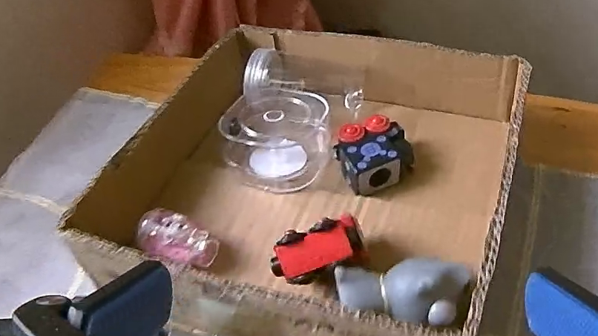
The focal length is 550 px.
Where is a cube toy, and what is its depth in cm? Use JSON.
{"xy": [374, 156], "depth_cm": 39.0}
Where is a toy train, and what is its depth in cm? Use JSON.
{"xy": [317, 259], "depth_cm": 31.2}
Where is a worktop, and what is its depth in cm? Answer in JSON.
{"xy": [585, 226], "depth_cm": 38.3}
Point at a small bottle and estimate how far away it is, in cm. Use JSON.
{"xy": [176, 237], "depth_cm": 34.6}
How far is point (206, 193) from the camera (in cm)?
40.4
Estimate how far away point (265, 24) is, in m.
0.884
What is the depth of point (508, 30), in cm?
99.6
